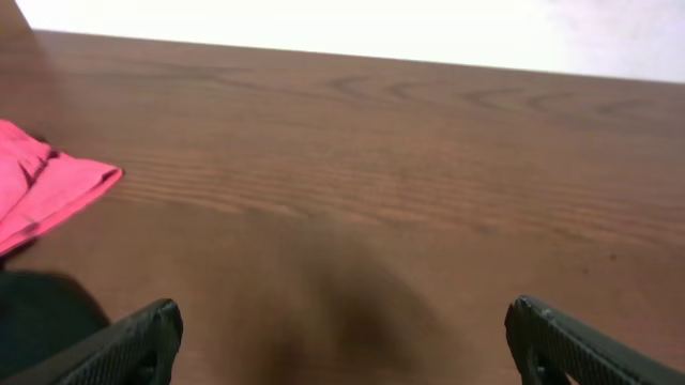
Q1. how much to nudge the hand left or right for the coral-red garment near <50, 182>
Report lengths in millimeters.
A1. Left: 284 millimeters.

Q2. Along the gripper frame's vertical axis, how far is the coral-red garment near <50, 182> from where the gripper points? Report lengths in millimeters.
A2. Down: 65 millimeters.

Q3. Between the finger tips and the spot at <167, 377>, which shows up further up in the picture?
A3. The finger tips.

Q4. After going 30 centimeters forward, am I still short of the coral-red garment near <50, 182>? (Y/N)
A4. N.

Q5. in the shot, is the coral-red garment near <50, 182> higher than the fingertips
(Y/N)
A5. Y.

